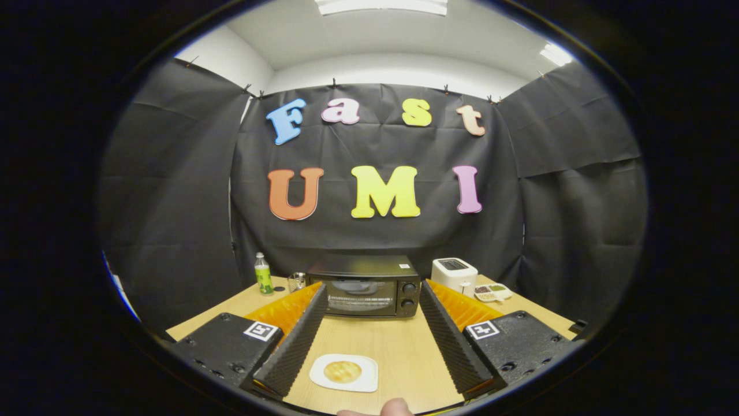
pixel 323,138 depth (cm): 93.8
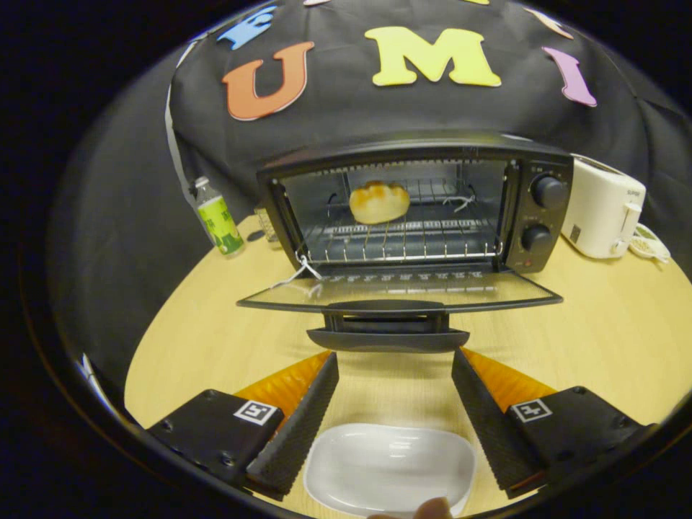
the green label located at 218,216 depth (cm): 41.9
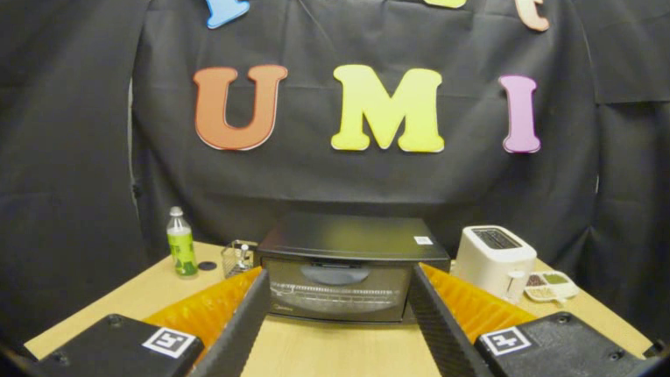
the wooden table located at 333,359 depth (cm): 39.8
